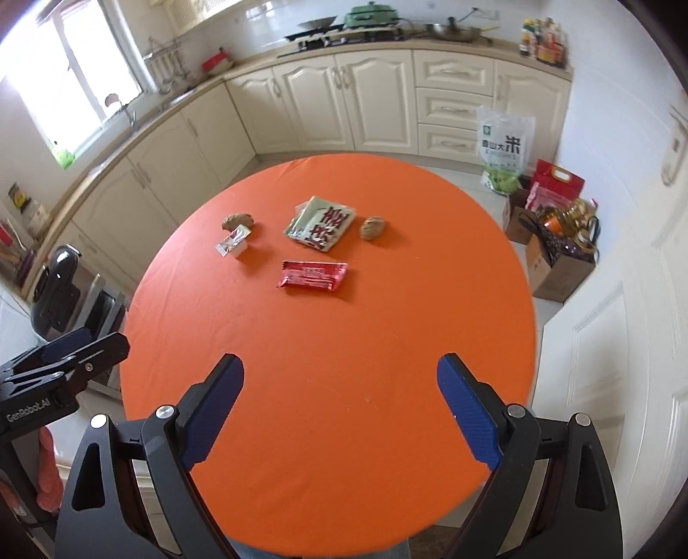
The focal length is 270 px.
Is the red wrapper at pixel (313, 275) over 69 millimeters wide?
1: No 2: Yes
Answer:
1
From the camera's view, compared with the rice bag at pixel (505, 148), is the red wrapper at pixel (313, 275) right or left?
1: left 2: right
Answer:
1
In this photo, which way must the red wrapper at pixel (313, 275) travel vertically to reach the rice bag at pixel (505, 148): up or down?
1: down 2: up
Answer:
2
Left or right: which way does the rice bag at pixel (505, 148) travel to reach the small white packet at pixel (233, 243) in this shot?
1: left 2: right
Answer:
1
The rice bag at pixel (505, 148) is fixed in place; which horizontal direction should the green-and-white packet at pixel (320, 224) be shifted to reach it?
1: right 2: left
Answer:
1
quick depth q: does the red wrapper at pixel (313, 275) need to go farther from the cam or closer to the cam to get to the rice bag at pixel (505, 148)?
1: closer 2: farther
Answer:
2
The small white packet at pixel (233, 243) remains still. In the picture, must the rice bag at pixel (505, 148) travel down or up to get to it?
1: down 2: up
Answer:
1
